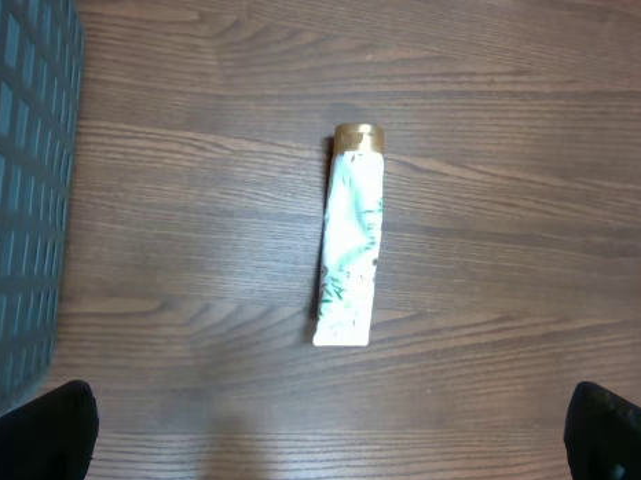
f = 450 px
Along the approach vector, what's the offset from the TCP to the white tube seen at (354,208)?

32.3cm

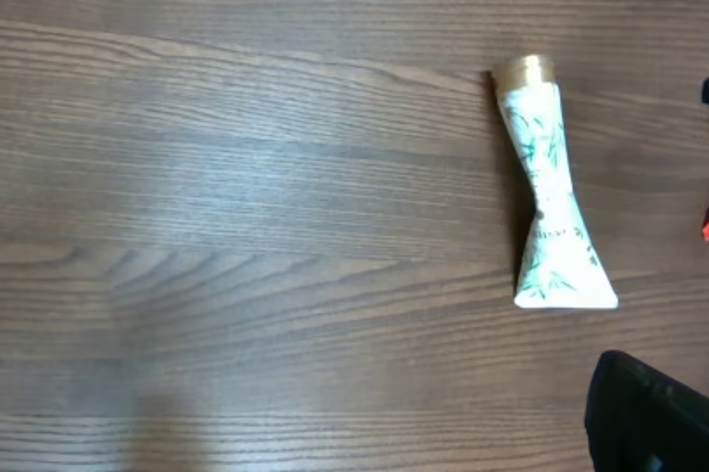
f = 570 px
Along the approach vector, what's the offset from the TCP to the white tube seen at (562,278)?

30.0cm

